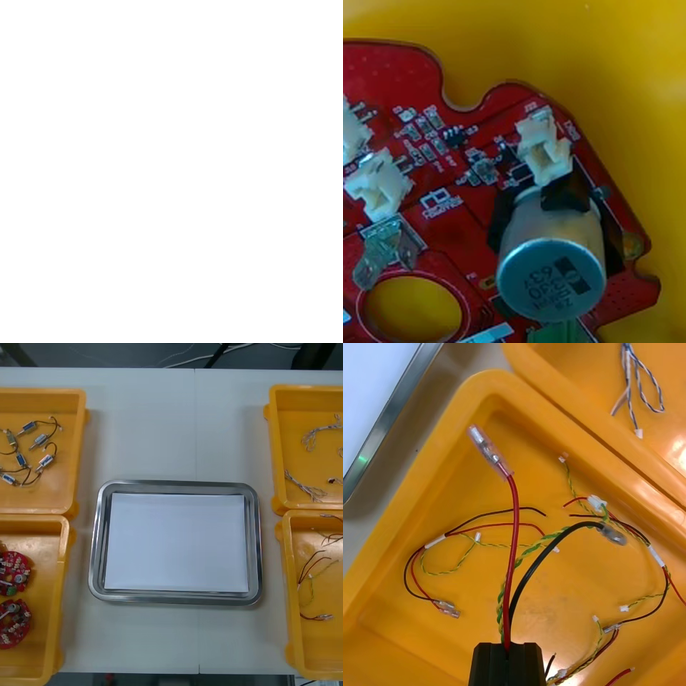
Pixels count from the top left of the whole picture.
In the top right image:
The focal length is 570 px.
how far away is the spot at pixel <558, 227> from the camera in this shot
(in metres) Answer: The depth is 0.082 m.
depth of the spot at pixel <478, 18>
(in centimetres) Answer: Around 9.5 cm.
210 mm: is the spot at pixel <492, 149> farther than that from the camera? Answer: no
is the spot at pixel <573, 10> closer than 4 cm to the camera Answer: no
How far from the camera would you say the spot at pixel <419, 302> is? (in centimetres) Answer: 11.6 cm from the camera.
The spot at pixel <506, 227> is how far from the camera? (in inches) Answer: Somewhere near 3.5 in.
